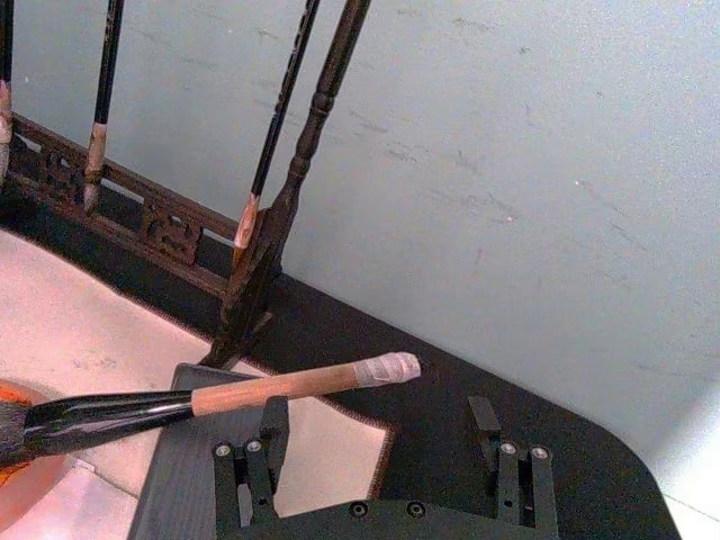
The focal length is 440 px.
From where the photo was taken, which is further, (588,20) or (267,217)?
(588,20)

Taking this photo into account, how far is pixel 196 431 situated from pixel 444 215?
0.970ft

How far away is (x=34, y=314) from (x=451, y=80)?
1.231 ft

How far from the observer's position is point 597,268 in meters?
0.406

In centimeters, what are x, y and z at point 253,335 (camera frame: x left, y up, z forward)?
(8.2, -5.2, 35.1)

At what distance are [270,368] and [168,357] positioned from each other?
3.02 inches

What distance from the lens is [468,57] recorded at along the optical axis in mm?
374

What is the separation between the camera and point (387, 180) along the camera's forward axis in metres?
0.431

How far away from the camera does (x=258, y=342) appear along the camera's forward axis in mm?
372

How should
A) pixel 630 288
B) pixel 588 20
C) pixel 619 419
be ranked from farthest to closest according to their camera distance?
pixel 619 419
pixel 630 288
pixel 588 20

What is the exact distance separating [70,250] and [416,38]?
0.353m

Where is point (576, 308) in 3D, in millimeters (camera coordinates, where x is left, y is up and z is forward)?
(-211, -37, 424)

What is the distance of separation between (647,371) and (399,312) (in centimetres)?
24.7

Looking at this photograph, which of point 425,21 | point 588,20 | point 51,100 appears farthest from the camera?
point 51,100

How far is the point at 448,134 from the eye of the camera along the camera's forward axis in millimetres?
401

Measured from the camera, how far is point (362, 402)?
14.07 inches

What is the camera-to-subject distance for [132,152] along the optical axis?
497 mm

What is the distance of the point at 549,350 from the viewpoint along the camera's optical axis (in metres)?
0.446

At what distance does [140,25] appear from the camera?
1.457 feet

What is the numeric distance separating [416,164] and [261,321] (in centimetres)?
20.2

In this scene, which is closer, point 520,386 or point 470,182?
point 470,182

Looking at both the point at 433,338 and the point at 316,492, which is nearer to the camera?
the point at 316,492

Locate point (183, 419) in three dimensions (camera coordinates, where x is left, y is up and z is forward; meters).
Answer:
(0.086, -0.074, 0.218)
